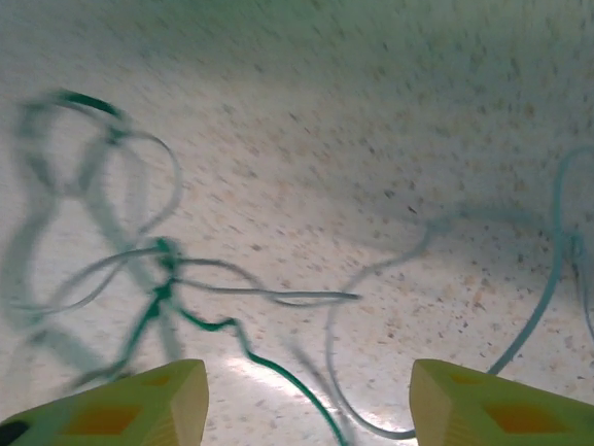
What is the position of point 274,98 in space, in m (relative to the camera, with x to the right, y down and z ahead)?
(-0.011, -0.062, 0.200)

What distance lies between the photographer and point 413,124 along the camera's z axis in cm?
17.1

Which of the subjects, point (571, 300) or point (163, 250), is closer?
point (571, 300)

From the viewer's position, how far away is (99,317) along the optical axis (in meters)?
0.248

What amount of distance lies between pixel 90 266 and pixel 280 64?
0.169m

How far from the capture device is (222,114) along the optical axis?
0.213 meters

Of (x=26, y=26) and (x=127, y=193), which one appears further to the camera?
(x=26, y=26)

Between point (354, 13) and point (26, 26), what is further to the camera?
point (26, 26)

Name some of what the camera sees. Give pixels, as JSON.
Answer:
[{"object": "pale cable", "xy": [386, 434]}, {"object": "green cable", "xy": [284, 373]}]

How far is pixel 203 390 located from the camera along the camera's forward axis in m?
0.090

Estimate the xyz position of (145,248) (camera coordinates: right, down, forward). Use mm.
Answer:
(-87, 15, 233)

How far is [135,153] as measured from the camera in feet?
0.786

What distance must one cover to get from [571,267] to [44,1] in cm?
35.1

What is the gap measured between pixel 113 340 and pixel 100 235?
65 mm

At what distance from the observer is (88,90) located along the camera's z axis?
0.259 metres

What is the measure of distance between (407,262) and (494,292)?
0.035 meters

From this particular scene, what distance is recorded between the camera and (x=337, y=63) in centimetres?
18.7

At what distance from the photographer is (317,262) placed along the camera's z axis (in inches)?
7.38
